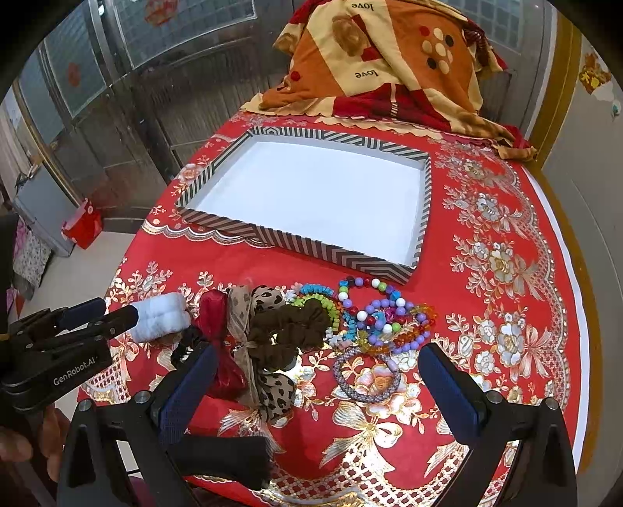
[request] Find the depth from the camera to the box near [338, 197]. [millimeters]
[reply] I'd say 314 mm.
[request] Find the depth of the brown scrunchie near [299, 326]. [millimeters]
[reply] I'd say 215 mm.
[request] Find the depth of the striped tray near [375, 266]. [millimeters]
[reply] I'd say 237 mm.
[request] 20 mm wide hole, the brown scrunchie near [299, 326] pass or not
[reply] No
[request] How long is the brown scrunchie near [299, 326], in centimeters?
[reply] Roughly 7.4 cm.
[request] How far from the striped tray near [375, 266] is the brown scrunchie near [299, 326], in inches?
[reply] About 3.8 in apart.
